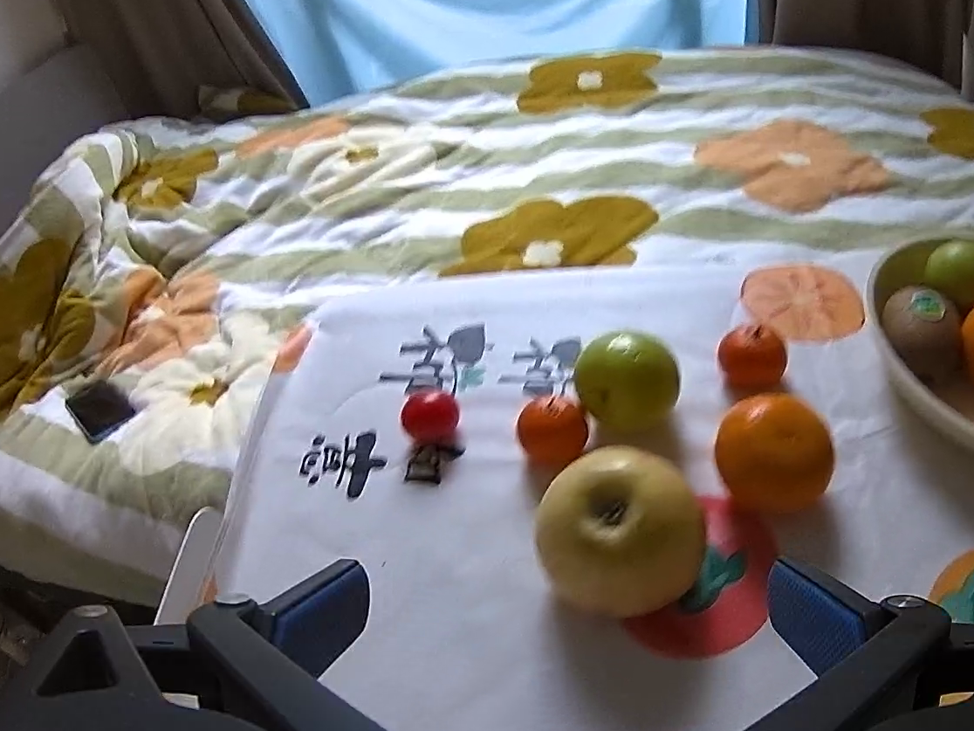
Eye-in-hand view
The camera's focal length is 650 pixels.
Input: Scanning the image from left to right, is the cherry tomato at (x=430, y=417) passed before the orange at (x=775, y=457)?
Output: yes
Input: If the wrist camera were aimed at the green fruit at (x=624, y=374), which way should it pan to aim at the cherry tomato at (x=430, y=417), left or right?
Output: left
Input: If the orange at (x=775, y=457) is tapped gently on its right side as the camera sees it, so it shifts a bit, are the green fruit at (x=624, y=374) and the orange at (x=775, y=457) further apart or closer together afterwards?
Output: closer together
